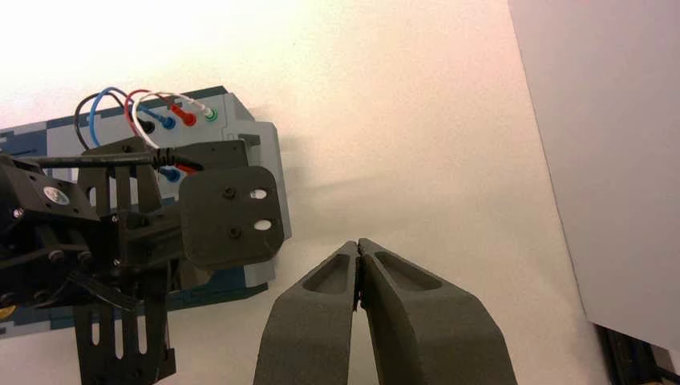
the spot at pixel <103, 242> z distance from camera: 16.9 cm
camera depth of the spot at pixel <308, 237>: 41.4 cm
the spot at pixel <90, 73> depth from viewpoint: 47.6 cm
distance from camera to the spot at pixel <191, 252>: 15.3 cm
